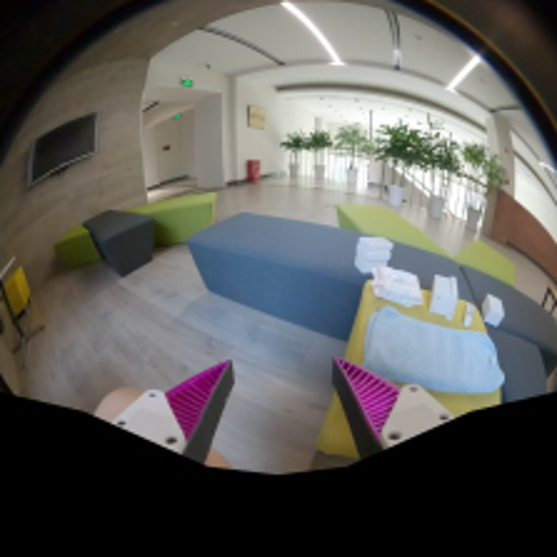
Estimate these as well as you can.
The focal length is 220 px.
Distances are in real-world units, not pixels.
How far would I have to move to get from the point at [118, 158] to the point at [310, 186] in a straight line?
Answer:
Approximately 420.3 cm.
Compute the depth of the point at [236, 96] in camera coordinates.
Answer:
Approximately 381.8 cm.
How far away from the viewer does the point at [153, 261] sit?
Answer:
Approximately 159.2 cm.
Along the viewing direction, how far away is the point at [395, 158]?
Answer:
Approximately 319.2 cm.
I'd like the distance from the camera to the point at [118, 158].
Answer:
Approximately 208.6 cm.
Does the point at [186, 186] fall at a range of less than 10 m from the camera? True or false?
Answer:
True.
